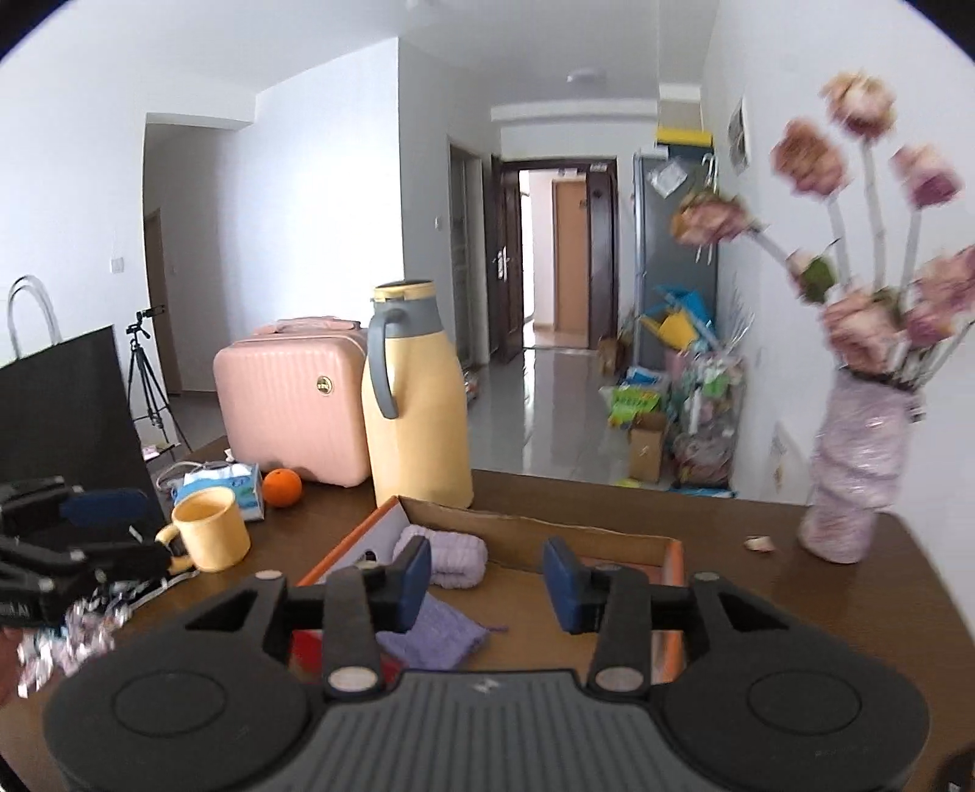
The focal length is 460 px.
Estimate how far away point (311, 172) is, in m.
2.607
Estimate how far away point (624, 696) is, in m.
0.056
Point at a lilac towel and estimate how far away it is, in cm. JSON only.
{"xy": [442, 636], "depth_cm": 38.5}
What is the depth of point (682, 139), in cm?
235.1
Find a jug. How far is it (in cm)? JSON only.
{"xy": [414, 399], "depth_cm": 53.6}
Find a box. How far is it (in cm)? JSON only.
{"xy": [648, 430], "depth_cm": 214.5}
